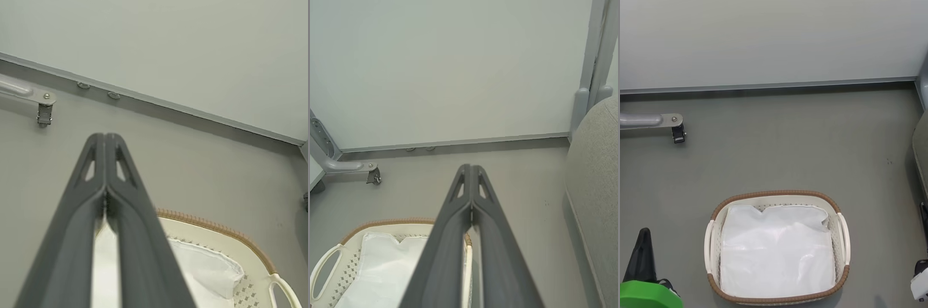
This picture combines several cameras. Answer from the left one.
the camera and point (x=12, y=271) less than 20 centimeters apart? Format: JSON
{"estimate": false}
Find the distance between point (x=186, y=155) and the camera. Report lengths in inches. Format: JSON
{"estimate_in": 32.2}
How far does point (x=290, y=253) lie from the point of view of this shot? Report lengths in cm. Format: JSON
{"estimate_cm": 73.7}
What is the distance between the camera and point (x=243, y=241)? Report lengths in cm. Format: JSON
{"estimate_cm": 50.8}
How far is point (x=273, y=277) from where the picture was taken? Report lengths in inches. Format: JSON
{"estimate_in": 19.0}
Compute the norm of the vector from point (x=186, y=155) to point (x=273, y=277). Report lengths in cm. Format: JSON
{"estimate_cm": 38.7}
